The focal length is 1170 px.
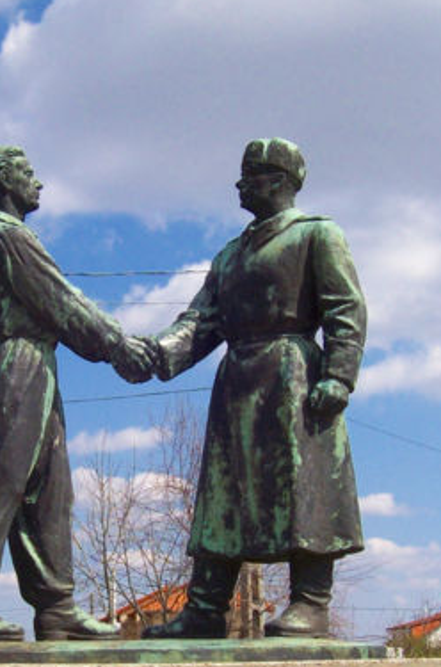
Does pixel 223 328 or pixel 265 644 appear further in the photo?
pixel 223 328

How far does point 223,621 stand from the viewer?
16.6ft

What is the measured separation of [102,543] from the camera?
2304 cm

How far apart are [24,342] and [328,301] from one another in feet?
4.26

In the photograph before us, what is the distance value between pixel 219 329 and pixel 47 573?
4.58ft

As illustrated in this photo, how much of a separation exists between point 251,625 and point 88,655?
1313 centimetres

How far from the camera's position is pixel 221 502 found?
5.00 meters

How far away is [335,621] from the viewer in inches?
968

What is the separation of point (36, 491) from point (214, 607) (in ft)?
3.05

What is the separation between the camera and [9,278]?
4.92 m

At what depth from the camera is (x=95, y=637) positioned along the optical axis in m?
4.76

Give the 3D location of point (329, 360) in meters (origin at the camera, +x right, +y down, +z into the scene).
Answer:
(0.46, 0.11, 4.92)

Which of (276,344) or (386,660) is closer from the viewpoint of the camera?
(386,660)

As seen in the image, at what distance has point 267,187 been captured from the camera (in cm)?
529

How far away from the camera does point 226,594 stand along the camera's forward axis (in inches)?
199

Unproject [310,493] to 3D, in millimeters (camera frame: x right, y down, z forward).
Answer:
(368, 656, 4780)

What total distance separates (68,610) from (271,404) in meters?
1.21

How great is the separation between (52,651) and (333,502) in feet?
4.31

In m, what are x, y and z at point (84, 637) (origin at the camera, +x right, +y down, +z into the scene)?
(-0.56, 1.26, 4.74)

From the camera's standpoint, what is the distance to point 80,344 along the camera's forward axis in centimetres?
503
